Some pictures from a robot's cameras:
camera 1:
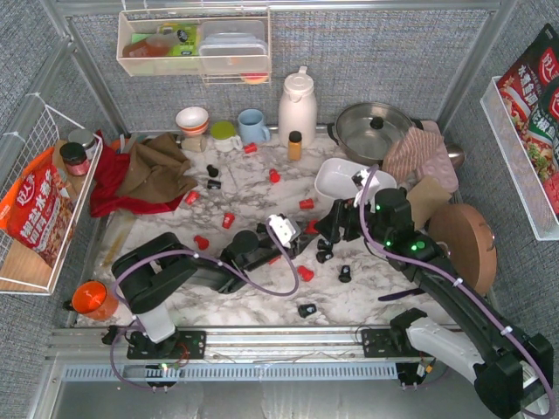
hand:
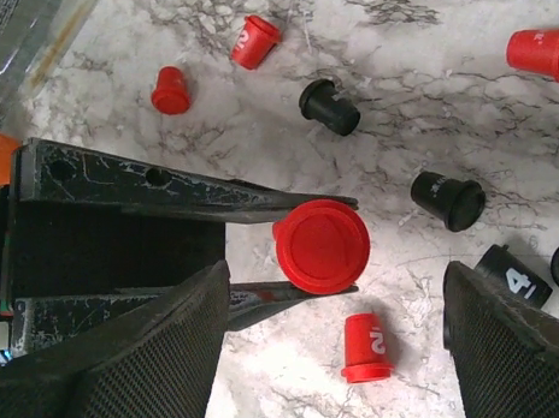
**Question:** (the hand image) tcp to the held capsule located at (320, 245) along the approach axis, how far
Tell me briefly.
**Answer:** Around 2.6 cm to go.

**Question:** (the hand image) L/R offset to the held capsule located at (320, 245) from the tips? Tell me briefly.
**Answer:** Roughly 0.3 cm left.

